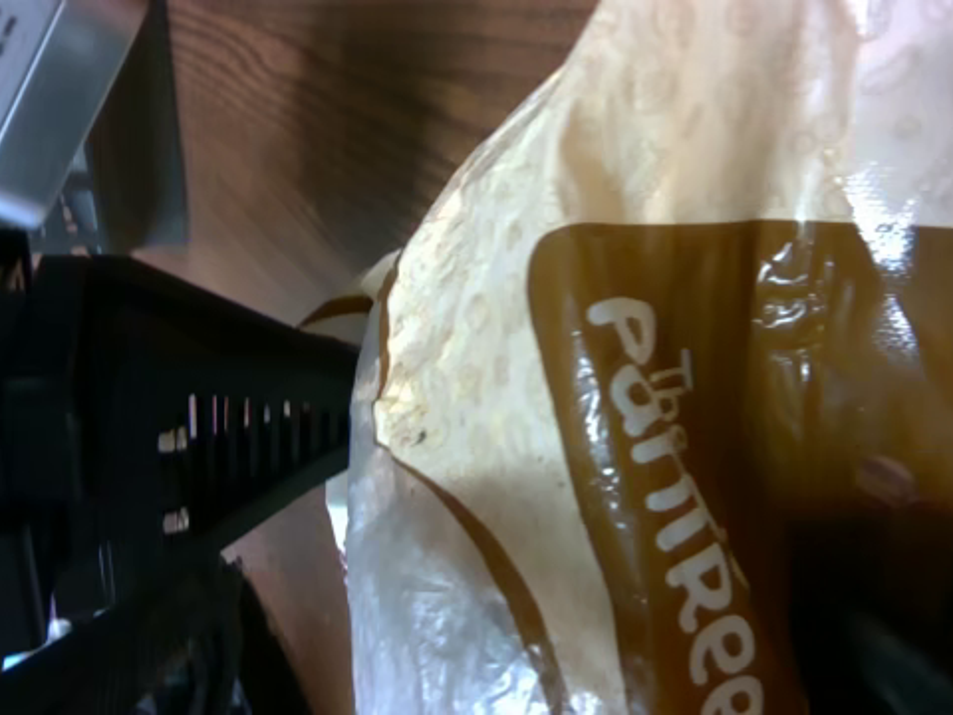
The distance from the fingertips to the packet seen at <681, 350> is 4.2 centimeters.
